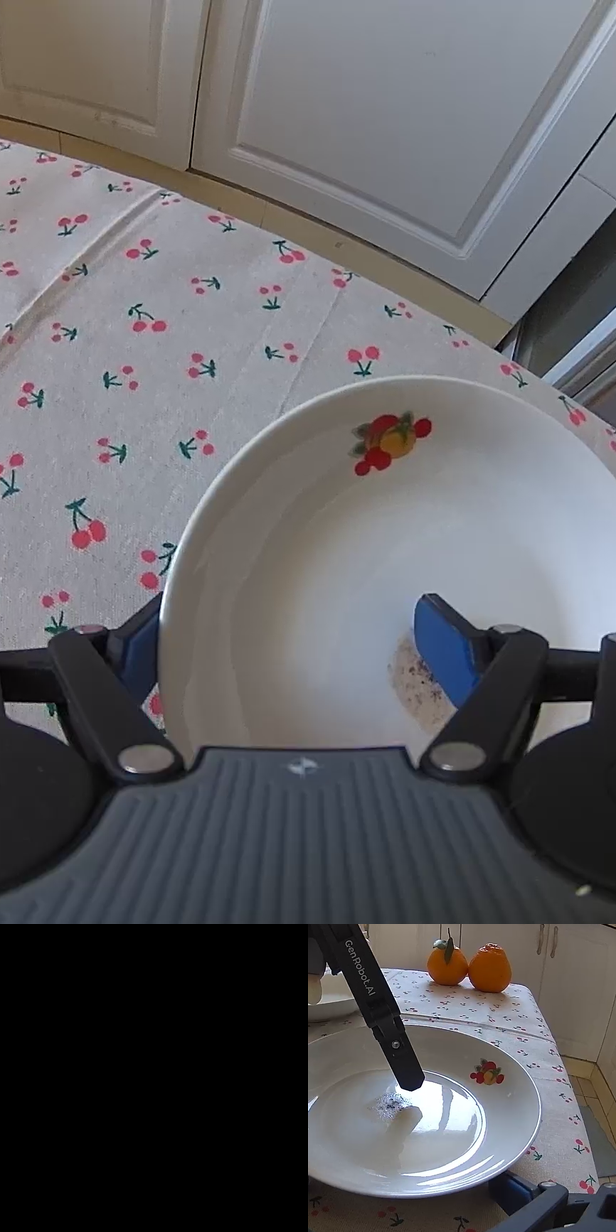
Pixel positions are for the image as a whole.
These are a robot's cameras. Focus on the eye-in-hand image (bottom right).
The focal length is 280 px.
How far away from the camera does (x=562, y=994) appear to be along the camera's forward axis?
122.5 centimetres

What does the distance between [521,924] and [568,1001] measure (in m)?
0.400

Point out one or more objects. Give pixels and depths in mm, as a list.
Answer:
- plate (340, 1127): 156 mm

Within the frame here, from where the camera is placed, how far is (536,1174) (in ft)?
0.557

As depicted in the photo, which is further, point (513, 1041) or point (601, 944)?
point (601, 944)

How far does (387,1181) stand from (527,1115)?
0.085 meters

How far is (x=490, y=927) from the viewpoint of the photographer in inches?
43.70

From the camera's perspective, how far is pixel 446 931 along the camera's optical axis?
3.739ft

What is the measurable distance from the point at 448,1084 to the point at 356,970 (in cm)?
10.5

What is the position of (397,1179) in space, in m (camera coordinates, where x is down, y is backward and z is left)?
(0.051, -0.135, 0.031)

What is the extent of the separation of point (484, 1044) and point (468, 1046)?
1.2 centimetres

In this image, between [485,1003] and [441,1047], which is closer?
[441,1047]

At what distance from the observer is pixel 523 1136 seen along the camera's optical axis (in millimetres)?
143

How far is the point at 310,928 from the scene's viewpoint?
5.76 inches

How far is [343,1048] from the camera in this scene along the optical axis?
0.202 meters

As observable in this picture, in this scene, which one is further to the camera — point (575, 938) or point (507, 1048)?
point (575, 938)

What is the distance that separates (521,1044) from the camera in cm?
33.8

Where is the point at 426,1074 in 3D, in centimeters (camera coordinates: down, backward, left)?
(-0.3, -21.6, 2.7)
